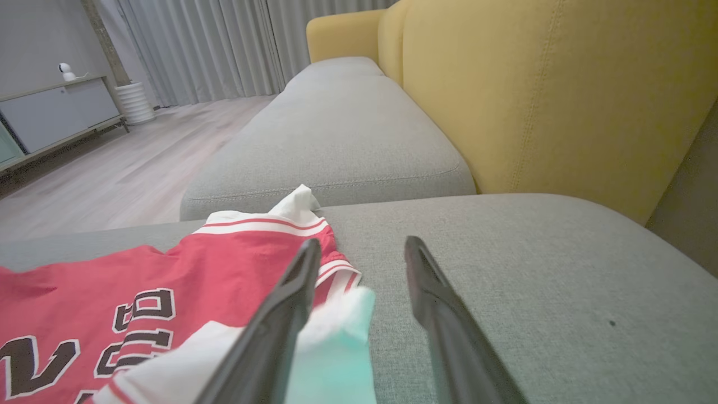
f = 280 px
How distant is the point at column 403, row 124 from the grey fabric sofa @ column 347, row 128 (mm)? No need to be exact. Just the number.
124
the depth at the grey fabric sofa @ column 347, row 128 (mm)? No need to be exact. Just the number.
605
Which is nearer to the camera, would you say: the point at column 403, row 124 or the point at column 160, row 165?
point at column 403, row 124
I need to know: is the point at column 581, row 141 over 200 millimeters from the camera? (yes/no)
yes
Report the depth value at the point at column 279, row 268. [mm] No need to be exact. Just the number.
226
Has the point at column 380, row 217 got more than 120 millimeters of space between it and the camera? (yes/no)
yes
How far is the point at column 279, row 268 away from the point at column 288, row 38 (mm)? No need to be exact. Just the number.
3448
